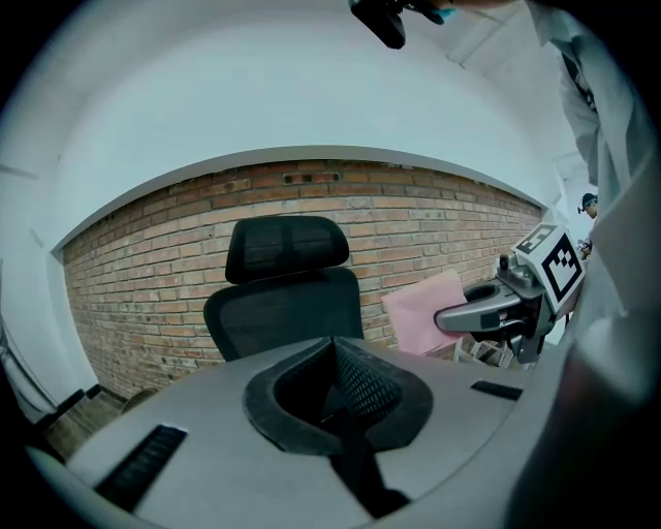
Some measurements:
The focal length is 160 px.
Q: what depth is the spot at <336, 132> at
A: 45.7 centimeters
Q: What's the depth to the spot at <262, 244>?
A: 39.1 centimeters
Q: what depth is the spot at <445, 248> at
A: 73.3 centimeters
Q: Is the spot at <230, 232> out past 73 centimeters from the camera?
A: No
